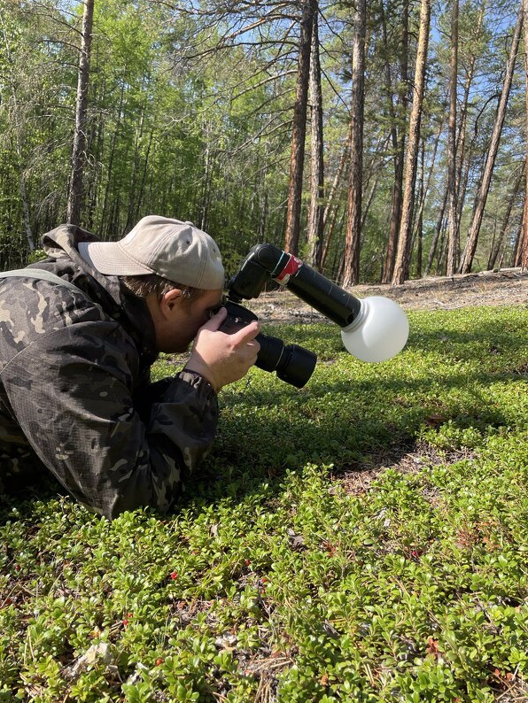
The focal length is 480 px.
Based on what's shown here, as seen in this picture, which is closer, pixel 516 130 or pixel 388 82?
pixel 388 82

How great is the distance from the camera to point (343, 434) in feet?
10.4

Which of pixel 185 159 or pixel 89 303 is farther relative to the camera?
pixel 185 159

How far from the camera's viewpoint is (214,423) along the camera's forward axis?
234cm

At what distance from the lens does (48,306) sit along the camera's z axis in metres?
1.94

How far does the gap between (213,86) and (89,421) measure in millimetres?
13891

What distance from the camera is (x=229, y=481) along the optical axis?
8.48 feet

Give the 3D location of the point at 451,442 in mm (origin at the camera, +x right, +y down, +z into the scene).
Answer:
(1167, 565, 2983)

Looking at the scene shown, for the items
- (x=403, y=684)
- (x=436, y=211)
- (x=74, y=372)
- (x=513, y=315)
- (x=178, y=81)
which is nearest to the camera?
(x=403, y=684)

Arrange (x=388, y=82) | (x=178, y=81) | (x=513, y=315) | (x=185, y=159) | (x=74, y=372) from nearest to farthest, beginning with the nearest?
(x=74, y=372) → (x=513, y=315) → (x=178, y=81) → (x=388, y=82) → (x=185, y=159)

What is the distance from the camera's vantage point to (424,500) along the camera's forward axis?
2.27 m

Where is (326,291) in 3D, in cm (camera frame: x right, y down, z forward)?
(31, -30, 237)

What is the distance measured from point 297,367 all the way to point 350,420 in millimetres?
1130

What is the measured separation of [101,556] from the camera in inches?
76.3

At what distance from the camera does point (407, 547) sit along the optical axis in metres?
1.96

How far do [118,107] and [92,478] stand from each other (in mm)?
27364

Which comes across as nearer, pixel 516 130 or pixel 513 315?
pixel 513 315

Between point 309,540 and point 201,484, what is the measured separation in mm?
734

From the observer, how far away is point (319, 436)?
3.13m

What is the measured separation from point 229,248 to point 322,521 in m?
25.0

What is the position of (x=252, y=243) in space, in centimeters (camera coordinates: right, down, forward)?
(-82, -803, 3546)

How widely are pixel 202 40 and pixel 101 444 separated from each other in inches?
461

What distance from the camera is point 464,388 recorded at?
3.97m
